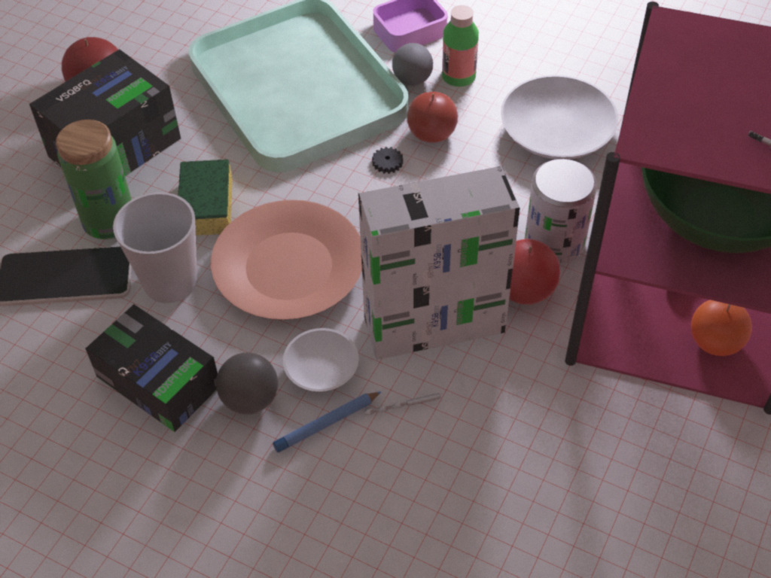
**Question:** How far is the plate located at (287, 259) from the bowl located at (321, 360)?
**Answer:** 0.15 m

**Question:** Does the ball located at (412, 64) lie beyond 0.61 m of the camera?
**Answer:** Yes

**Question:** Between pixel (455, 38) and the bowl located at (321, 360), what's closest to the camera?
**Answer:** The bowl located at (321, 360)

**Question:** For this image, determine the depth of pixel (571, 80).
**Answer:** 1.50 m

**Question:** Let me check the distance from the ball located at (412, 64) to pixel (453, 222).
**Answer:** 0.46 m

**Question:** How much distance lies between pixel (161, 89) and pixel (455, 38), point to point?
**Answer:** 0.39 m

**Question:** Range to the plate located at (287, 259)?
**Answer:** 1.35 m

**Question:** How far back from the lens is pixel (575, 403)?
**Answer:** 1.23 m

